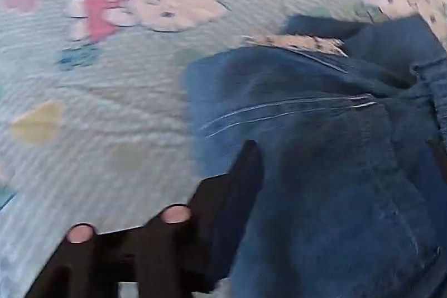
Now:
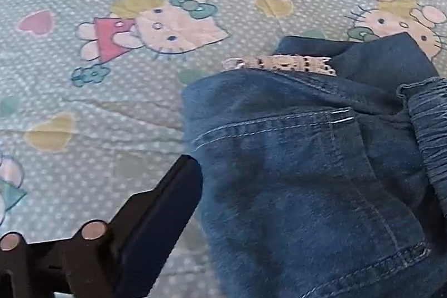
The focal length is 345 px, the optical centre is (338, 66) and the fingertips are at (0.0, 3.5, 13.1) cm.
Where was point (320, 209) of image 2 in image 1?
[342, 204]
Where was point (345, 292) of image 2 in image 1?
out of view
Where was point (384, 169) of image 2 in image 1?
[406, 159]
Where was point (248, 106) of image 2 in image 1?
[261, 89]
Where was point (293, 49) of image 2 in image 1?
[301, 28]
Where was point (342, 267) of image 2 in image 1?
[367, 272]
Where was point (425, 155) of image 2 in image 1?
out of view
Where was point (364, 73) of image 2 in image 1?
[378, 56]
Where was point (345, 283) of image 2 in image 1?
[369, 292]
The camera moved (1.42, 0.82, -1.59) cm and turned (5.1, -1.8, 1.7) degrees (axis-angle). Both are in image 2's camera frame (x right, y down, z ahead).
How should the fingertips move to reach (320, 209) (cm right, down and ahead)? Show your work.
Match in image 1: (342, 204)
Lens distortion: large, but it has little effect on this depth
With the camera's turn undone = (342, 204) rotated by (-5.1, 1.8, -1.7) degrees = (358, 241)
Shift in x = 358 − 320 = 38 px
Pixels from centre = 358 − 338 = 20 px
Depth = (focal length × move right − pixels from centre × move ahead) / shift = (345 × 1.42 − 20 × (-1.59)) / 38 = (489.9 − (-31.8)) / 38 = 521.7 / 38 = 13.7 cm
Right of the camera ≈ -0.8 cm
Down from the camera ≈ 6.0 cm
From the fingertips = (right, down, depth) − fingertips = (-0.8, 6.0, 13.7) − (0.0, 3.5, 13.1) = (-0.8, 2.5, 0.6) cm
Would the fingertips close on that exact spot? no
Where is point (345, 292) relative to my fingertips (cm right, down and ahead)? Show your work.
Match in image 1: out of view, so can't triangulate
Depth ≈ 11.3 cm
Right of the camera ≈ 0.3 cm
Down from the camera ≈ 8.8 cm
From the fingertips = (right, down, depth) − fingertips = (0.3, 8.8, 11.3) − (0.0, 3.5, 13.1) = (0.3, 5.3, -1.8) cm
Would the fingertips close on that exact spot? no
